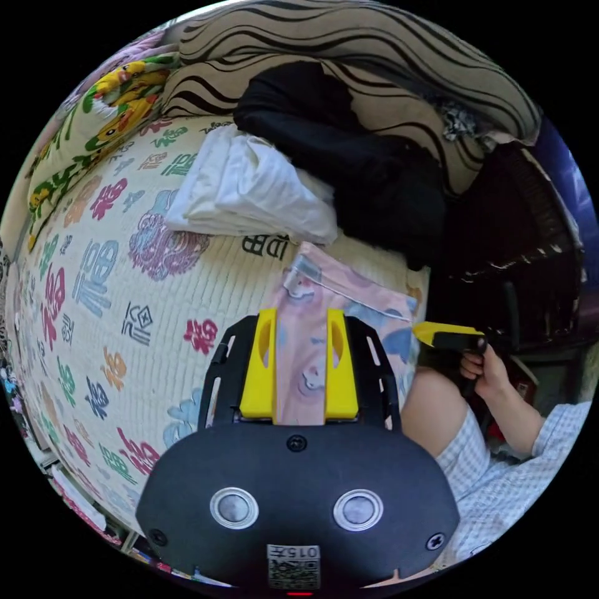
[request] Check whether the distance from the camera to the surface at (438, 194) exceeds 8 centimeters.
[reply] yes
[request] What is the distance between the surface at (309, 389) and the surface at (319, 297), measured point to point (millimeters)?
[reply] 117 millimeters
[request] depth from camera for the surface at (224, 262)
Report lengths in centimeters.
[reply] 21.1 centimeters
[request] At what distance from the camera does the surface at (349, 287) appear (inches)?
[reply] 9.1 inches
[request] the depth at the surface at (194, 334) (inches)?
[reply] 7.6 inches
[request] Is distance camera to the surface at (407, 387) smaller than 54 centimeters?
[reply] yes
